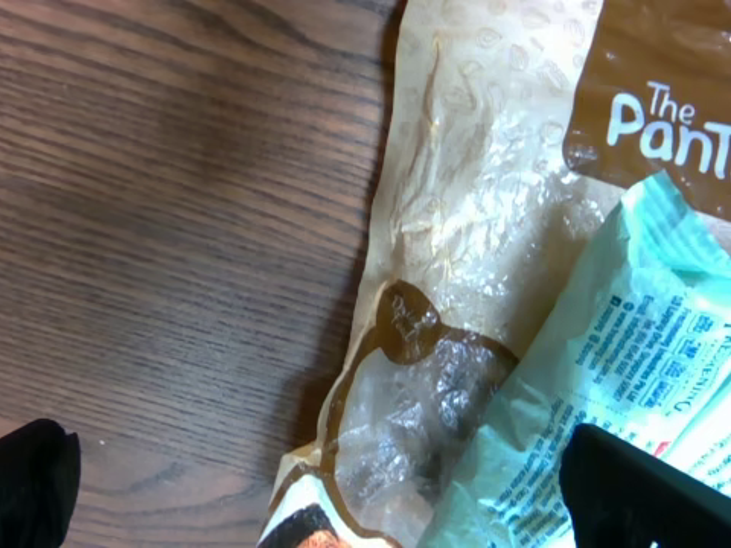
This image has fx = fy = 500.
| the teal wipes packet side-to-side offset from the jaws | Right: 6.9 cm |
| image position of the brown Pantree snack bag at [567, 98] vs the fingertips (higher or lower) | Higher |
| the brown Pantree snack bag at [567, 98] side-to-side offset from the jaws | Right: 6.1 cm |
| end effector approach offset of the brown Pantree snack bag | 4.9 cm |
